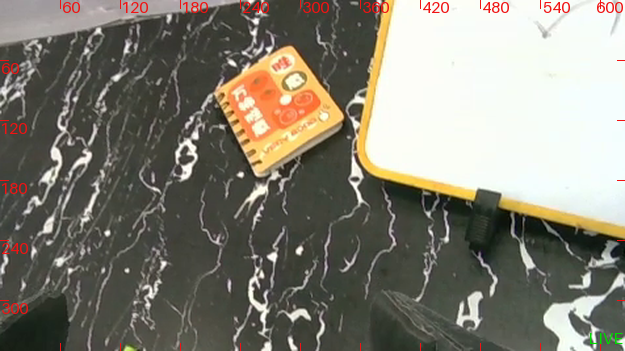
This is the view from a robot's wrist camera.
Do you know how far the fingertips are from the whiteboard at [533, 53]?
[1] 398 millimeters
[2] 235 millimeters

2

